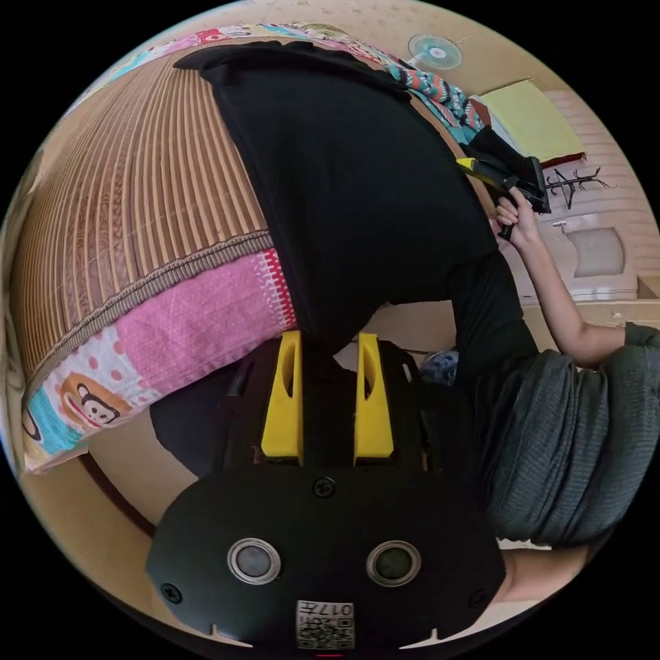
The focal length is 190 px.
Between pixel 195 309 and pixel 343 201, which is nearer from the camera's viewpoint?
pixel 195 309

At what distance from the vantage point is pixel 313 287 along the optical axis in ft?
0.568

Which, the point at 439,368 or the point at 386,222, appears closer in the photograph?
the point at 386,222

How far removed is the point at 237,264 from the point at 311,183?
0.110 meters

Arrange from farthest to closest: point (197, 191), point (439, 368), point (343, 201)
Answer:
point (439, 368) > point (343, 201) > point (197, 191)

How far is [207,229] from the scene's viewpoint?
12.8 centimetres

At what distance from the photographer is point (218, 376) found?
17.4 cm

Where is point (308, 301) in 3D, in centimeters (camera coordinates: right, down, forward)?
(-2.2, -3.2, 17.4)

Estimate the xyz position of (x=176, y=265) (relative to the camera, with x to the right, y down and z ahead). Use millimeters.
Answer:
(-123, -56, 117)

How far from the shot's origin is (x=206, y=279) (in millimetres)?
132

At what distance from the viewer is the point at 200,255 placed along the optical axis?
0.415 feet

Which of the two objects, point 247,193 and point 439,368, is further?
point 439,368

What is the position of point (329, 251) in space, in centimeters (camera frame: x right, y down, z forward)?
(-0.3, -8.2, 17.7)

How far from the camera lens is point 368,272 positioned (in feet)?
0.690

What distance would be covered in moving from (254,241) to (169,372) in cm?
13.5

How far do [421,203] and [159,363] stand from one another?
37.0cm

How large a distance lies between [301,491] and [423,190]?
367 mm

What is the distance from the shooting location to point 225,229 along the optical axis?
13.5 centimetres

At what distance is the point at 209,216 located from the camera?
0.127 m

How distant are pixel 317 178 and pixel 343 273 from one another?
0.348 ft

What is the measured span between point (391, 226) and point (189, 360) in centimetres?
25.9

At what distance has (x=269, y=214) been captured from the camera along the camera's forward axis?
0.473 ft

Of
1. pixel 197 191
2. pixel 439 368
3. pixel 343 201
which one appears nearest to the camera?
pixel 197 191
